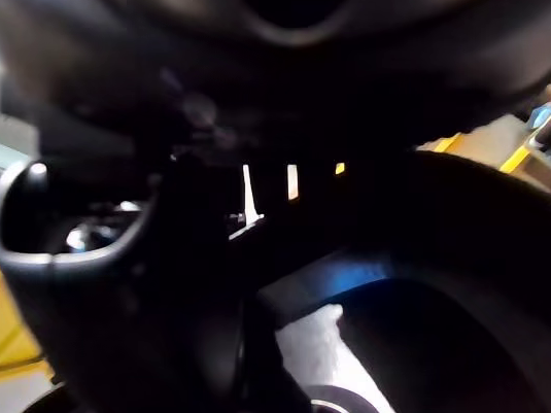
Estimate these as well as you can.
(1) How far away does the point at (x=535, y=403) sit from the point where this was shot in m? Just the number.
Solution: 0.075
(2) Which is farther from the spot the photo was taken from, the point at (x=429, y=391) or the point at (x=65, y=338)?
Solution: point at (x=429, y=391)
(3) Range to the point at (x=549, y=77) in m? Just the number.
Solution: 0.062
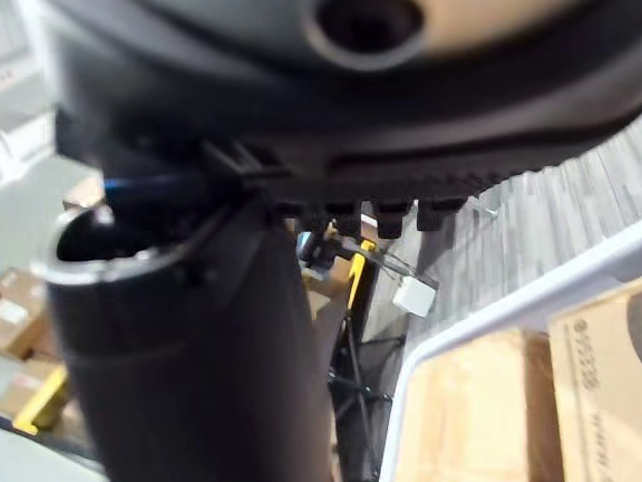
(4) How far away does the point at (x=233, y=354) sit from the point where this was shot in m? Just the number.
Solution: 0.054
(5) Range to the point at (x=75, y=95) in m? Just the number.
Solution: 0.051
